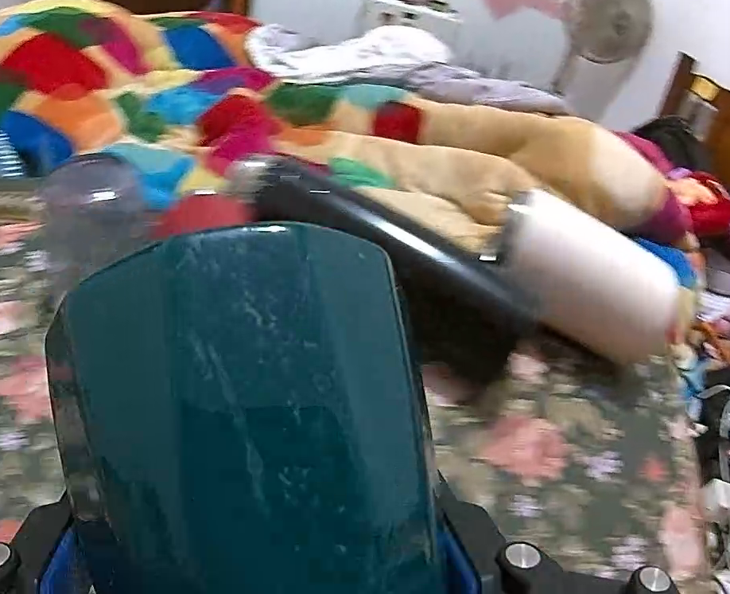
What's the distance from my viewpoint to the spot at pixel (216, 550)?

approximately 0.061 metres

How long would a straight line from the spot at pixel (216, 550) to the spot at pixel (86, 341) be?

approximately 0.038 metres

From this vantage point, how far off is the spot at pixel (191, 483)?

approximately 0.062 metres

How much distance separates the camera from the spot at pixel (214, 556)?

approximately 0.061 metres

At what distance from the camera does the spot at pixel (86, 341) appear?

approximately 0.067 metres

